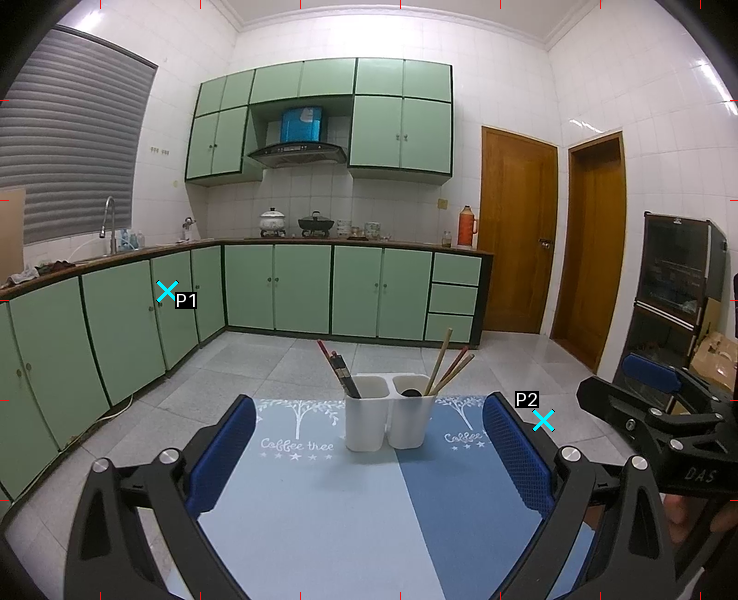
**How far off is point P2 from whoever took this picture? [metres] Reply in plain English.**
It's 1.28m away.

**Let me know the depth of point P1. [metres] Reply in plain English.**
Approximately 1.41m.

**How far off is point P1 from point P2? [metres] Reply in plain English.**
I get 2.33m.

